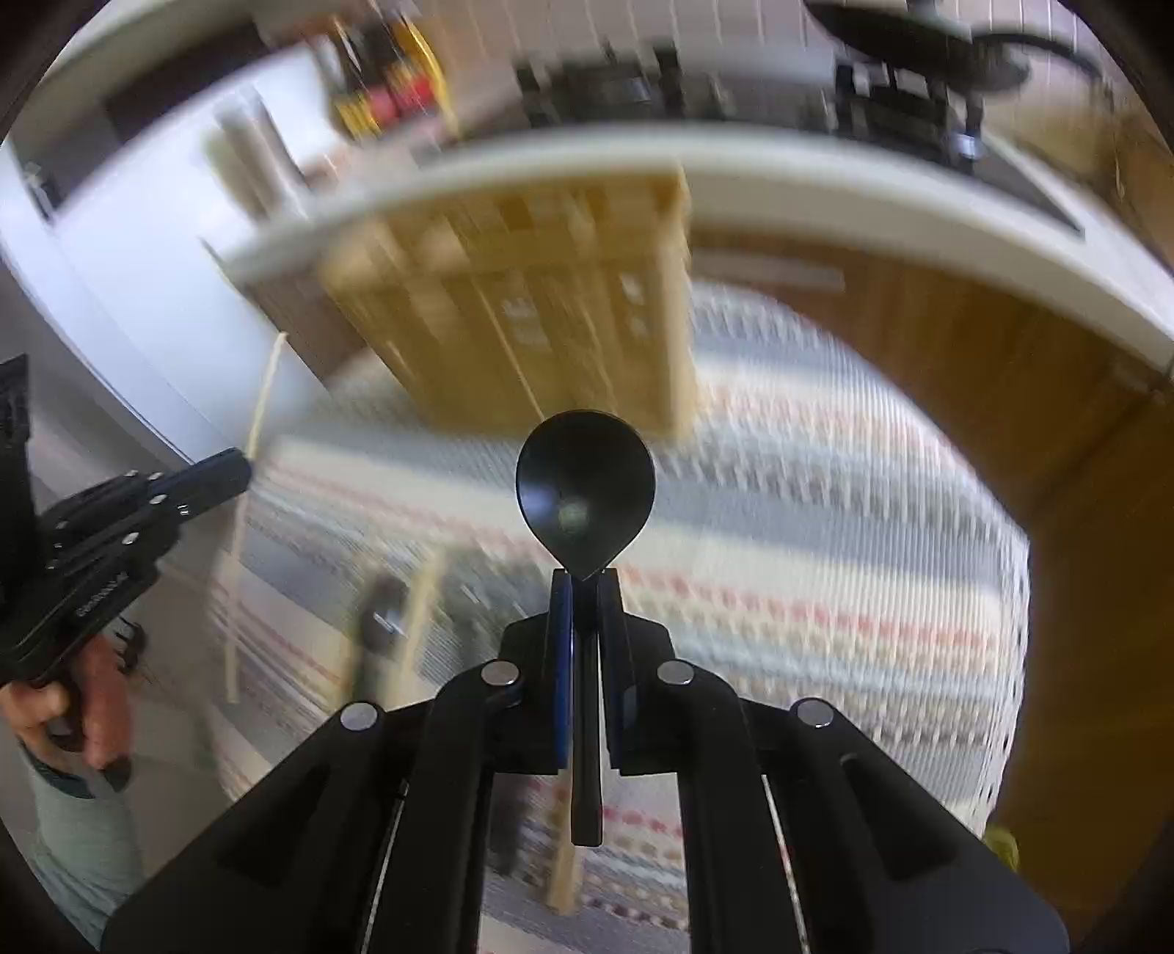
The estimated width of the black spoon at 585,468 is 4 cm.
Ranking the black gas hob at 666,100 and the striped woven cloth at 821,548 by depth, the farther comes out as the black gas hob.
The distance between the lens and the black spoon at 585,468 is 12 cm.
